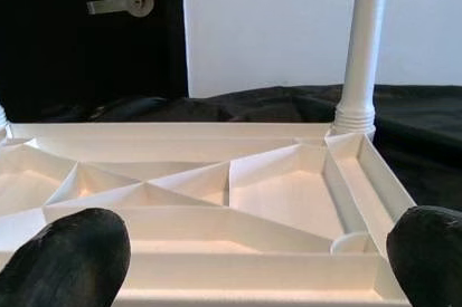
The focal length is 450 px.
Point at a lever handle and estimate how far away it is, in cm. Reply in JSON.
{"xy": [122, 0], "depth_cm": 74.8}
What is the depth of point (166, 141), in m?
0.510
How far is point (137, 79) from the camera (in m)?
0.793
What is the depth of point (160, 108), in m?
0.704
